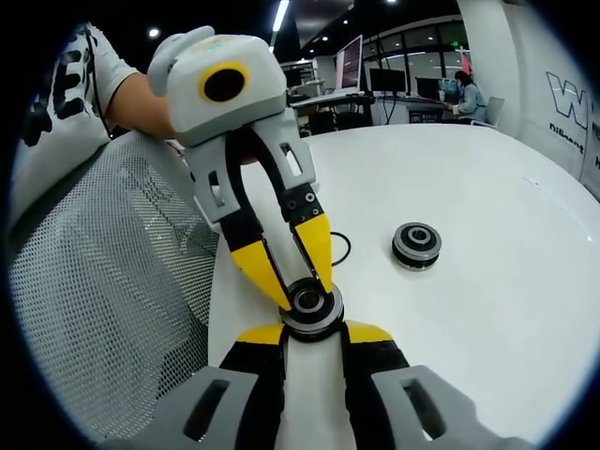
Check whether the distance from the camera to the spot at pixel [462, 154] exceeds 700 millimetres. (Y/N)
N

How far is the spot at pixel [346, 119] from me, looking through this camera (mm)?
2223 millimetres

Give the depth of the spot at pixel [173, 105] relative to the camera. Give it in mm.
70 millimetres

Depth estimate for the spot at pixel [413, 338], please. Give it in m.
0.10 metres

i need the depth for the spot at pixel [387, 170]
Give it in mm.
287 millimetres

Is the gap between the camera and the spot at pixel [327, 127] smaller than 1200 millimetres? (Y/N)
N

